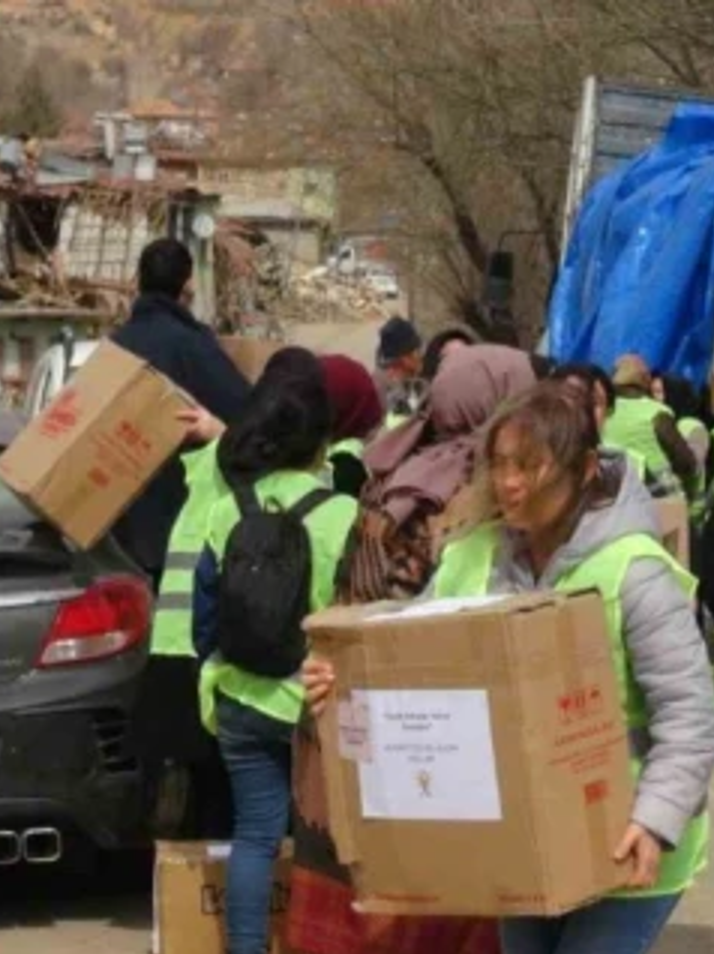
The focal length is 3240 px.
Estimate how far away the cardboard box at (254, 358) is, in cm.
1289.1
